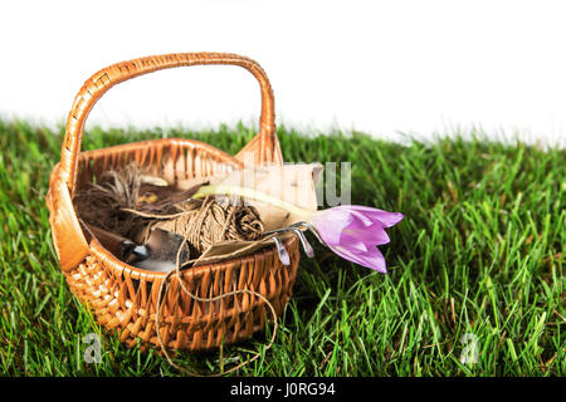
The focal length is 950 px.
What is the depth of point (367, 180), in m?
1.086
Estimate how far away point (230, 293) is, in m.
0.764
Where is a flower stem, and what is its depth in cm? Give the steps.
Pixel: (252, 196)
Endpoints: (200, 187), (312, 211)
Size in the image = √((312 - 200)² + (211 - 187)²) = 115 px
Physical size ≈ 10.4 cm
Distance from the camera = focal length · physical size / size in the image = 950 · 10.4 / 115 = 85.9 cm
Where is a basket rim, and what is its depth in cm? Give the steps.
Pixel: (159, 275)
Endpoints: (53, 172), (297, 245)
Size in the image = √((297 - 53)² + (245 - 172)²) = 255 px
Physical size ≈ 20.5 cm
Distance from the camera = focal length · physical size / size in the image = 950 · 20.5 / 255 = 76.4 cm
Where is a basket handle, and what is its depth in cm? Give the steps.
Pixel: (151, 65)
Endpoints: (71, 111), (272, 96)
Size in the image = √((272 - 71)² + (111 - 96)²) = 202 px
Physical size ≈ 16.6 cm
Distance from the camera = focal length · physical size / size in the image = 950 · 16.6 / 202 = 78.1 cm
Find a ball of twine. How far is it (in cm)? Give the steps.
Pixel: (206, 222)
Endpoints: (130, 211), (260, 222)
Size in the image = √((260 - 130)² + (222 - 211)²) = 130 px
Physical size ≈ 11.2 cm
Distance from the camera = focal length · physical size / size in the image = 950 · 11.2 / 130 = 81.8 cm
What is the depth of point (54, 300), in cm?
88.0
